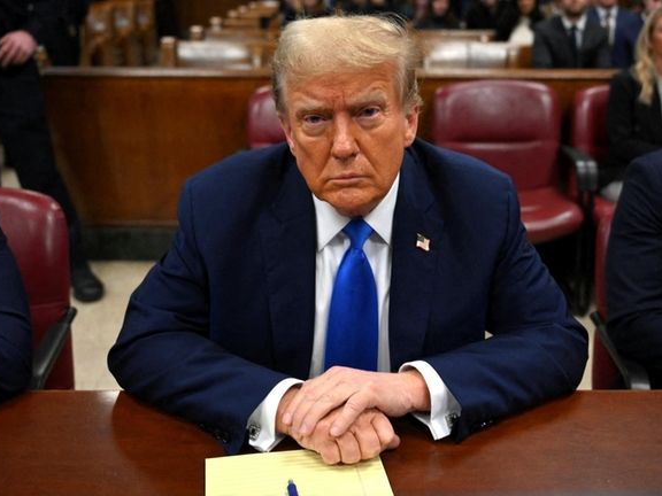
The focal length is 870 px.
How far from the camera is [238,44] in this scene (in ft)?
17.5

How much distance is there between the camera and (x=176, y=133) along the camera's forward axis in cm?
428

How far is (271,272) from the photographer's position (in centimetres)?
156

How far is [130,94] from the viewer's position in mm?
4209

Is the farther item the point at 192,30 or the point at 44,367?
the point at 192,30

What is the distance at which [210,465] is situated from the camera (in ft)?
3.98

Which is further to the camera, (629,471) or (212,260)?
(212,260)

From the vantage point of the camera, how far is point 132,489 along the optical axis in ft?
3.79

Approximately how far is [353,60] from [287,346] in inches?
20.7

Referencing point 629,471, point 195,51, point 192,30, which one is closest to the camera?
point 629,471

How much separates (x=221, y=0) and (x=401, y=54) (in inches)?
488

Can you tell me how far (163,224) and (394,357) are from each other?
3045mm

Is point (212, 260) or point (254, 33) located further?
point (254, 33)

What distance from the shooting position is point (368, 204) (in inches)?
59.7

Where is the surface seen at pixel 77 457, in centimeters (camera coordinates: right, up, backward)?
(-35, -29, -123)

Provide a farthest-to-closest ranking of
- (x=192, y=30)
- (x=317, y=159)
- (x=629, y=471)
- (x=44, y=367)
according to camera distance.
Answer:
1. (x=192, y=30)
2. (x=44, y=367)
3. (x=317, y=159)
4. (x=629, y=471)

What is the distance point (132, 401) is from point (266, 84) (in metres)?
2.91

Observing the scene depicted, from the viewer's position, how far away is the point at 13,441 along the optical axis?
4.19 feet

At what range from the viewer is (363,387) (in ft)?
4.23

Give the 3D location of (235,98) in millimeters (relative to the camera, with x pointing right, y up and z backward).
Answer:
(-460, 720, -4212)

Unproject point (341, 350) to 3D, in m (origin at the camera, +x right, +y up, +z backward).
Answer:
(0.02, -0.18, -1.56)

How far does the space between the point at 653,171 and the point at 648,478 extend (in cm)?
101

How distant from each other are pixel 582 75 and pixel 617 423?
3.17 metres
